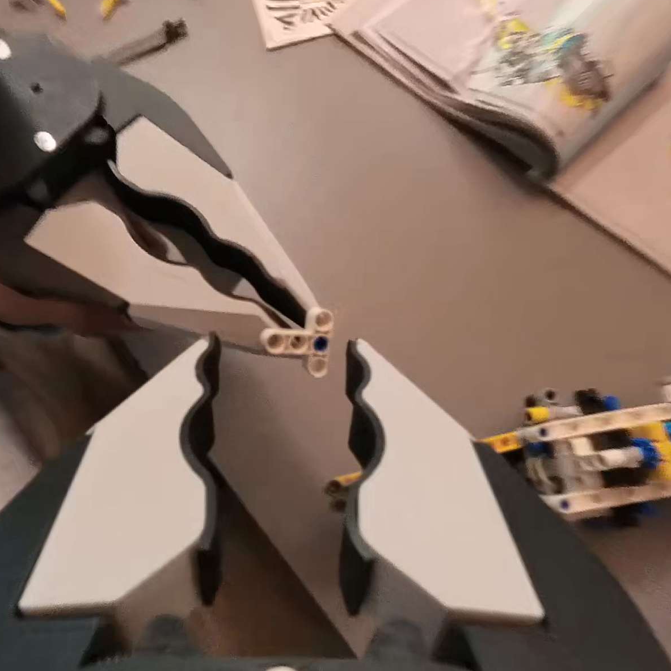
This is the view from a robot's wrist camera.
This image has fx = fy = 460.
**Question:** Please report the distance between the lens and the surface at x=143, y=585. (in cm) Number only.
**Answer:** 5.9

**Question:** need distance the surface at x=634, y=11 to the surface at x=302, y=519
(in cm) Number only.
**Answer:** 34.8

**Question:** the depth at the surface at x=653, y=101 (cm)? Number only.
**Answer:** 32.6

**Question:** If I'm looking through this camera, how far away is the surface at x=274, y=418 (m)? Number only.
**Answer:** 0.259

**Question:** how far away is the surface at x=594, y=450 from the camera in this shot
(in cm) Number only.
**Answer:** 21.8

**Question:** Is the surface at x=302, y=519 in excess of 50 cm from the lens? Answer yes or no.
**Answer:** No

